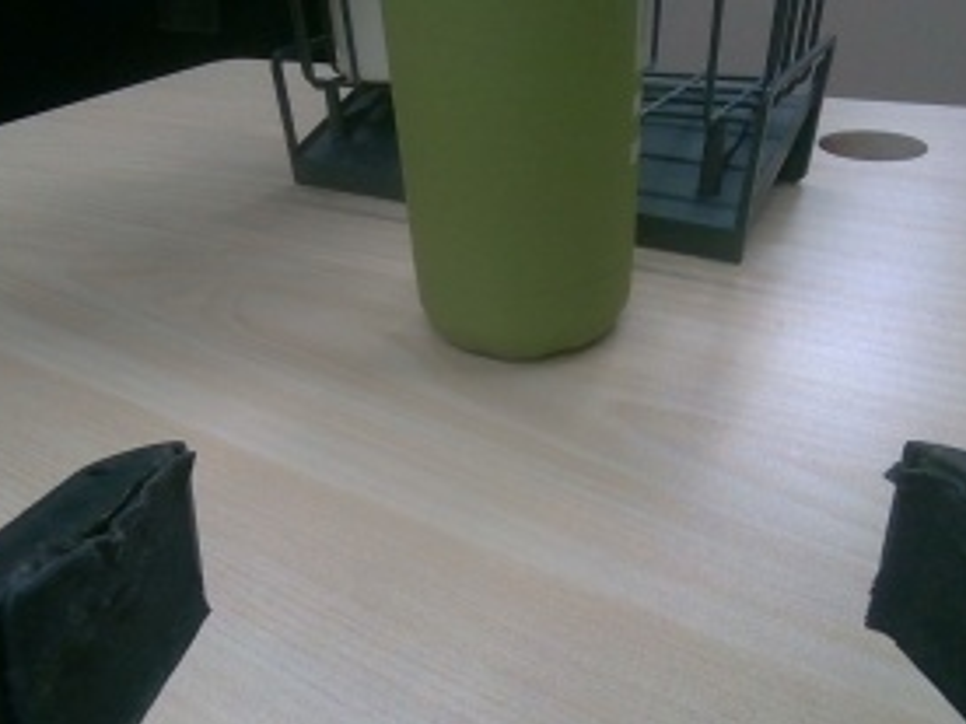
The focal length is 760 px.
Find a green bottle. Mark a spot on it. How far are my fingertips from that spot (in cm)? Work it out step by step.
Where the fingertips would meet: pixel (524, 464), depth ≈ 11.2 cm
Green bottle: pixel (512, 71), depth ≈ 19.2 cm
Forward = object depth - fingertip depth = 19.2 - 11.2 = 8.0 cm
Right of the fingertips ≈ 0.3 cm
Down from the fingertips ≈ -9.5 cm
Distance = √(forward² + right² + down²) = √(8.0² + 0.3² + (-9.5)²) = 12.4 cm
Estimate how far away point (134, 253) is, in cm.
33.0
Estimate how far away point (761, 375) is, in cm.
22.5
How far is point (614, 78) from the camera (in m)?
0.20
